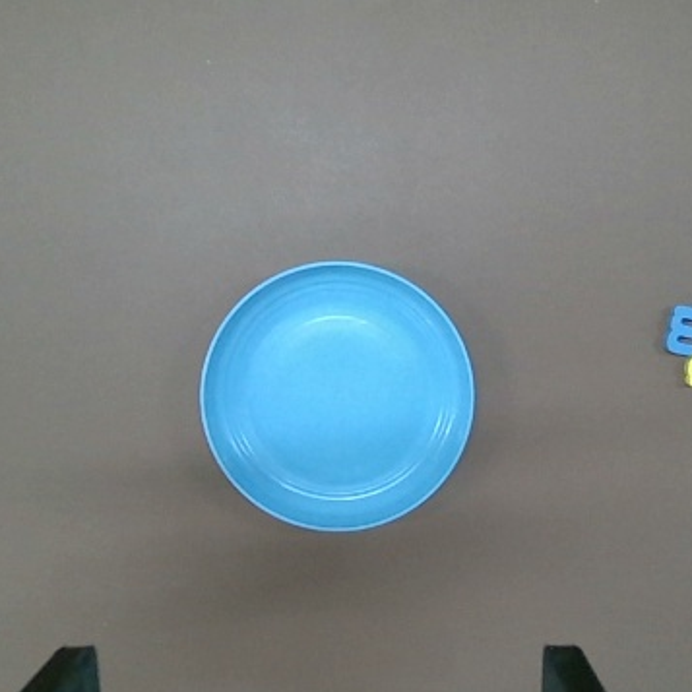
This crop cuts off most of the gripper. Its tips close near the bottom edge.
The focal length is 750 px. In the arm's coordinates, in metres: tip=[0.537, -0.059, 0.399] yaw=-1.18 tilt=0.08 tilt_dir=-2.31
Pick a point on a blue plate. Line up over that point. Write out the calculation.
Blue plate: pixel (336, 380)
Where the gripper would land: (338, 377)
Error right in the picture: about -0.002 m
Error up in the picture: about -0.003 m
Picture right, in the arm's axes = (cos(yaw), sin(yaw)) = (cos(-1.18), sin(-1.18)) = (0.381, -0.925)
Picture up, in the arm's axes = (-sin(yaw), cos(yaw)) = (0.925, 0.381)
Move = error right * picture right + error up * picture up = -0.002 * (0.381, -0.925) + (-0.003) * (0.925, 0.381) = (-0.004, 0.001) m
Target = tip + move = (0.537, -0.059) + (-0.004, 0.001) = (0.533, -0.058) m
Distance to move = sqrt((-0.004)^2 + 0.001^2) = 0.004 m
Lined up before the move (within 0.02 m)? 0.004 < 0.02, so yes
